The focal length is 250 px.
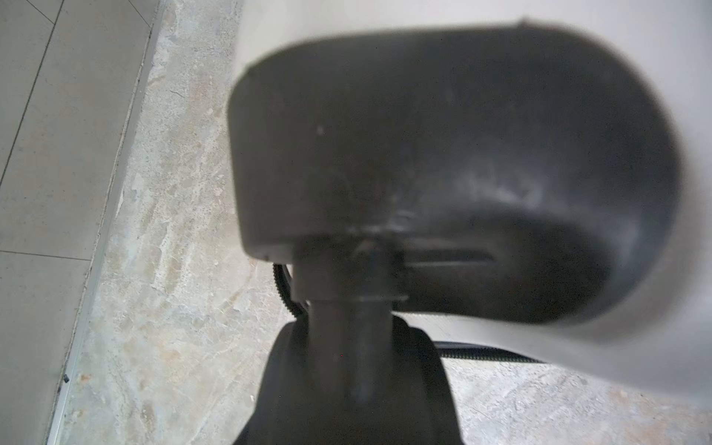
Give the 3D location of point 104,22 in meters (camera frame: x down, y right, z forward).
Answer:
(-0.215, -0.257, 0.268)

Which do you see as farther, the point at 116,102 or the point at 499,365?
the point at 116,102

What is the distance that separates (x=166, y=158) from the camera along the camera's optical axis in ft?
0.865

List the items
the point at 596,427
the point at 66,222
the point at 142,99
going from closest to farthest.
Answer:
the point at 596,427 → the point at 66,222 → the point at 142,99

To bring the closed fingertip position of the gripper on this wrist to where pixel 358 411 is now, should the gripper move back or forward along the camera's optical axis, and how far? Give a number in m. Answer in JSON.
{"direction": "back", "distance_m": 0.050}

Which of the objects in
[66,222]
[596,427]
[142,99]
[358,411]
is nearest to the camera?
[358,411]

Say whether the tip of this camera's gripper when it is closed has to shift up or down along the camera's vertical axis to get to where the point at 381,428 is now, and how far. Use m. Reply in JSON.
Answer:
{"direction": "up", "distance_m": 0.020}

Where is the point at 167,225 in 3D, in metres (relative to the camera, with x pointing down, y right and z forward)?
(-0.010, -0.179, 0.251)

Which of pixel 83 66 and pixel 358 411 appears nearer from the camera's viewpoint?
pixel 358 411

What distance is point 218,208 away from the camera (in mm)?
252

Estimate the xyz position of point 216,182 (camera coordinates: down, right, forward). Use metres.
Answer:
(-0.051, -0.132, 0.256)

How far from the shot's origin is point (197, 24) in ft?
0.952

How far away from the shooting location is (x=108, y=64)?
10.72 inches

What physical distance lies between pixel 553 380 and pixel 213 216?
35.3 cm

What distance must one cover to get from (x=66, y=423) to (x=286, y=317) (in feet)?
0.713

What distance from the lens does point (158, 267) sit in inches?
9.66

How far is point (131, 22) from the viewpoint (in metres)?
0.290

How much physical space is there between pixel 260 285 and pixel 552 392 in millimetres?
283

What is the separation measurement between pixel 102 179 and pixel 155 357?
0.187 m

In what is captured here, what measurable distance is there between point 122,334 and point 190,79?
10.11 inches

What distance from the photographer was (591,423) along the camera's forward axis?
0.719ft

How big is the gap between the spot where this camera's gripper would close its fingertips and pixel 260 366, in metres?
0.167

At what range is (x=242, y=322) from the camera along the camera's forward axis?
9.27 inches

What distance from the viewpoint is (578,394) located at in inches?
8.78

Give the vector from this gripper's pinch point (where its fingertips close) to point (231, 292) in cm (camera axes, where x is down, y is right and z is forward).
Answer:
(0.0, -10.8, 14.6)

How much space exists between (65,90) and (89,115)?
0.079 feet

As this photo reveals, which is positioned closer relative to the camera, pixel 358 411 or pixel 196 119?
pixel 358 411
